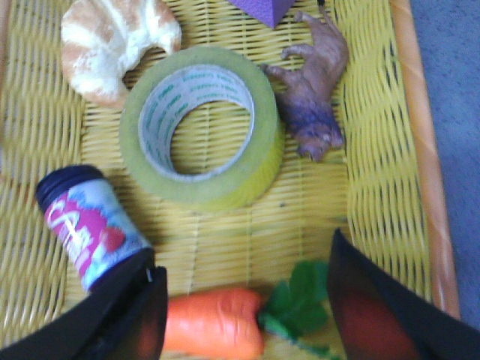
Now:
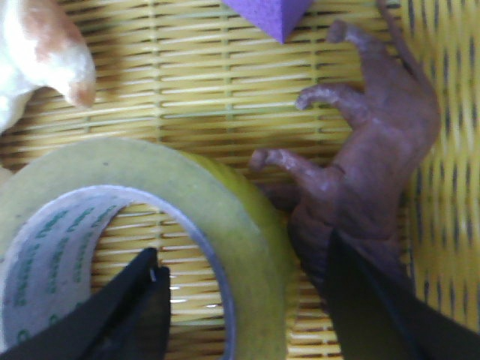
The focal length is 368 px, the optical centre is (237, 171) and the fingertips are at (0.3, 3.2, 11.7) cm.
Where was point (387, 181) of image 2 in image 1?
[324, 75]
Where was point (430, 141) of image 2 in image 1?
[344, 60]
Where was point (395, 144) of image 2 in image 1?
[326, 59]
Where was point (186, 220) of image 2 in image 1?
[232, 74]
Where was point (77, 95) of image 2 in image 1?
[173, 46]
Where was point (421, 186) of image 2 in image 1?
[345, 93]
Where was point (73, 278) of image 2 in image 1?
[163, 141]
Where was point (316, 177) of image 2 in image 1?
[290, 74]
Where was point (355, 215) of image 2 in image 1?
[309, 90]
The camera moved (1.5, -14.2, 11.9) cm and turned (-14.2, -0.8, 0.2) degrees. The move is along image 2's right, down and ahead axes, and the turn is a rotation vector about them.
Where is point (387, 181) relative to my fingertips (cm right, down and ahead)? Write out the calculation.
In image 1: (324, 75)
Lens distortion: small
Without the rotation = (324, 75) rotated by (14.2, 0.8, -0.2) degrees = (338, -32)
Disparity in y = -32 - 181 = -213 px
Pixels from centre = -32 - 171 = -203 px
Depth = (focal length · move down - pixels from centre · move ahead) / disparity = (368 · (-14.2) - (-203) · 11.9) / (-213) = (-5225.6 - (-2415.7)) / (-213) = -2809.9 / (-213) = 13.2 cm
Right of the camera = (x - centre x) · depth / focal length = (387 - 237) · 13.2 / 368 = 5.4 cm
Down from the camera = (y - centre y) · depth / focal length = (181 - 171) · 13.2 / 368 = 0.4 cm
Offset = (right, down, depth) - fingertips = (5.4, 0.4, 13.2) - (0.3, 3.2, 11.7) = (5.1, -2.8, 1.5) cm
Between the fingers? no
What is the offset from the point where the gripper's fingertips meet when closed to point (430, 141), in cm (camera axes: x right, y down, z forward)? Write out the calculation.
In image 1: (344, 60)
Lens distortion: small
Without the rotation = (344, 60) rotated by (14.2, 0.8, -0.2) degrees = (362, -51)
Disparity in y = -51 - 141 = -192 px
Pixels from centre = -51 - 171 = -222 px
Depth = (focal length · move down - pixels from centre · move ahead) / disparity = (368 · (-14.2) - (-222) · 11.9) / (-192) = (-5225.6 - (-2641.8)) / (-192) = -2583.8 / (-192) = 13.5 cm
Right of the camera = (x - centre x) · depth / focal length = (430 - 237) · 13.5 / 368 = 7.1 cm
Down from the camera = (y - centre y) · depth / focal length = (141 - 171) · 13.5 / 368 = -1.1 cm
Offset = (right, down, depth) - fingertips = (7.1, -1.1, 13.5) - (0.3, 3.2, 11.7) = (6.8, -4.3, 1.8) cm
Between the fingers? no
